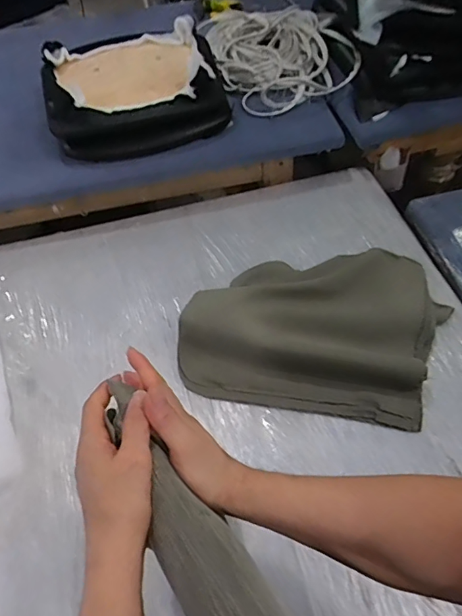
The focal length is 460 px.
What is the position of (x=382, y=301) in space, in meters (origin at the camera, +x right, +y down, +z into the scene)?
(0.307, -0.013, 0.939)

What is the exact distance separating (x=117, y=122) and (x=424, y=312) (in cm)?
83.7

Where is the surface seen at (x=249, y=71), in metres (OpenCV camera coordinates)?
(0.051, -0.664, 1.297)

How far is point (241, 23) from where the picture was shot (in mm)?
1421

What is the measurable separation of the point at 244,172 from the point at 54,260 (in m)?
0.55

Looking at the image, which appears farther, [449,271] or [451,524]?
[449,271]

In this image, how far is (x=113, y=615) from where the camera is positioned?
32.8 centimetres

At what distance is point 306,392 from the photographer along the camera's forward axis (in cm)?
88.2

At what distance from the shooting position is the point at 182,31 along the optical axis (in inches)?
49.83

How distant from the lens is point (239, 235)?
1.17 m

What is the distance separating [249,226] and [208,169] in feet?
0.67

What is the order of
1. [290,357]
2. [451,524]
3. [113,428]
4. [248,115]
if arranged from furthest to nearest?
[248,115]
[290,357]
[113,428]
[451,524]

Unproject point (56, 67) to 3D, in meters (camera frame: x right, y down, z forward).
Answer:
(-0.478, -0.660, 1.269)

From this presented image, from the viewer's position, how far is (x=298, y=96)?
123.6 centimetres

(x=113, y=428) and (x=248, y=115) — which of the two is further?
(x=248, y=115)

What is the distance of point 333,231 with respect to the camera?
1.13 m

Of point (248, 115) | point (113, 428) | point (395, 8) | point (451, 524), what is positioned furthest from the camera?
point (248, 115)

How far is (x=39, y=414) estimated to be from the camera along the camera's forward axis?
0.92 m

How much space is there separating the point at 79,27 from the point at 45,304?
125.4 centimetres

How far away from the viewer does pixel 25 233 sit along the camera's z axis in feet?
4.05

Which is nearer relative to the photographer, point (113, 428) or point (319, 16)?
point (113, 428)

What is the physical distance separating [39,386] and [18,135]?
719 mm

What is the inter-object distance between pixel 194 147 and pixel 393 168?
551mm
